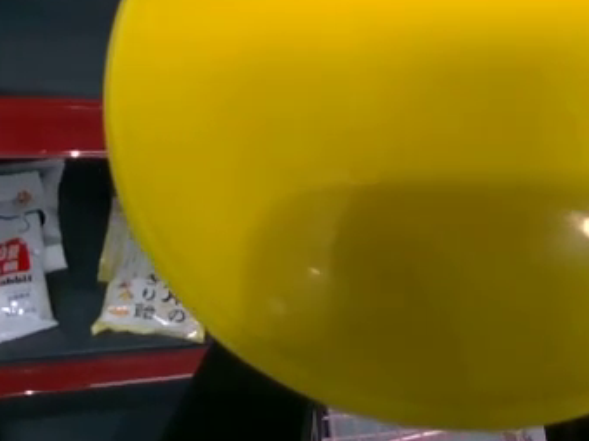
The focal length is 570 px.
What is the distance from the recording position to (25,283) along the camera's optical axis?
70.0 centimetres

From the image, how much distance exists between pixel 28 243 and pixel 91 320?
0.115m

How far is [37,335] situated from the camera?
699 millimetres

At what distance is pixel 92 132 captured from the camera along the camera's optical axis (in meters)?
0.367

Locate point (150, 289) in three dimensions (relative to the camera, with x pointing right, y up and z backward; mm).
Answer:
(-171, -83, -714)

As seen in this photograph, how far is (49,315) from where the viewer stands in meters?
0.702

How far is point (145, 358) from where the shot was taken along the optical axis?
69.8cm

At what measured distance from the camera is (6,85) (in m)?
0.365

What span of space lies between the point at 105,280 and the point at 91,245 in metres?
0.056

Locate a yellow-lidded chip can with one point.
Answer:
(463, 151)

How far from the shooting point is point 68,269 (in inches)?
29.27

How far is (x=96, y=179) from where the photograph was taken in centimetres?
82.5

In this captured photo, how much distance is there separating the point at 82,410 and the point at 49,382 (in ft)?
1.159

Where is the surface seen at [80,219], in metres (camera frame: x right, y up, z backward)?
(-0.275, 0.000, -0.783)

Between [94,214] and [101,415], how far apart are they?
412 millimetres
